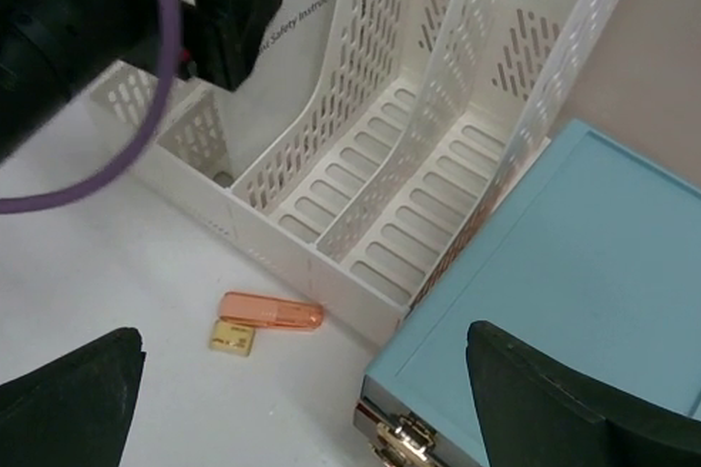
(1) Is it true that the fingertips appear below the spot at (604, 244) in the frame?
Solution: yes
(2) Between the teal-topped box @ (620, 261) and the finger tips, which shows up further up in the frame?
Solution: the teal-topped box @ (620, 261)
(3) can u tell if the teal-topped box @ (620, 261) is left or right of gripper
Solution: right
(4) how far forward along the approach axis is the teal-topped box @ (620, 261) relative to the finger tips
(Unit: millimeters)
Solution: 133 mm
